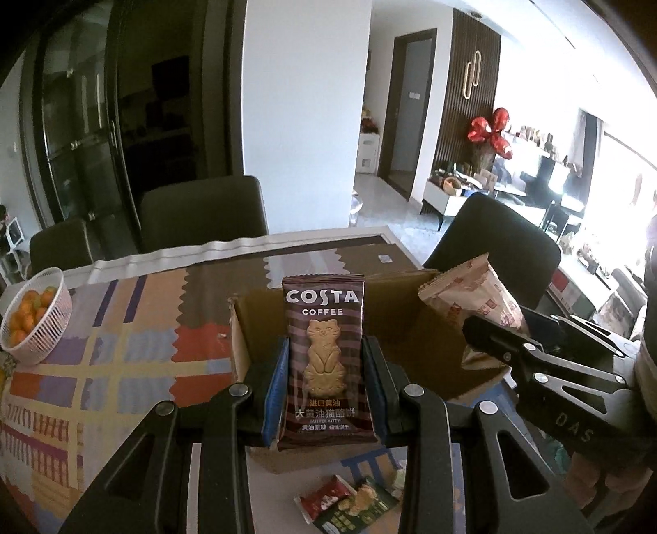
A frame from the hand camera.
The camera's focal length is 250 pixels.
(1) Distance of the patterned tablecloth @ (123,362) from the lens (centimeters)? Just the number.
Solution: 29.3
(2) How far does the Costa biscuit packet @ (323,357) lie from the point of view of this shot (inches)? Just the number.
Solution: 4.6
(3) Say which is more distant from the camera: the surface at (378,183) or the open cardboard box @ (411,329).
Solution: surface at (378,183)
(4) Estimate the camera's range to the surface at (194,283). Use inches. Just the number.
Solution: 17.5
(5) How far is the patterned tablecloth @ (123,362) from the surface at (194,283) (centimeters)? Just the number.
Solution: 20.7
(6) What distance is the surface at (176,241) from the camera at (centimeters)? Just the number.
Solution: 60.0
